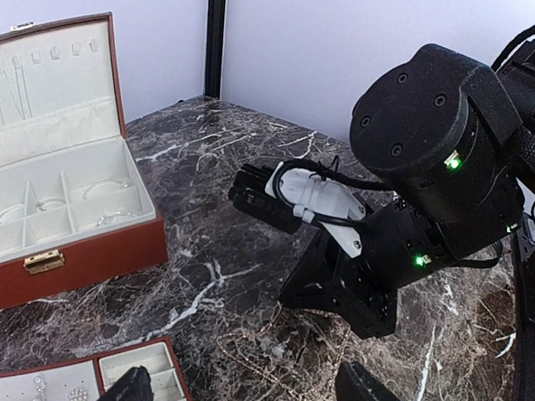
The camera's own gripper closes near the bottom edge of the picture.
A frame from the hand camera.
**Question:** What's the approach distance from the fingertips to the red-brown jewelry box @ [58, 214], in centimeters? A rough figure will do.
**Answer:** 21 cm

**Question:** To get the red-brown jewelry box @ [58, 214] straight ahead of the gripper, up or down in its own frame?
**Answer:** Down

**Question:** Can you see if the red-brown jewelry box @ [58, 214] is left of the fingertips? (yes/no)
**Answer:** Yes

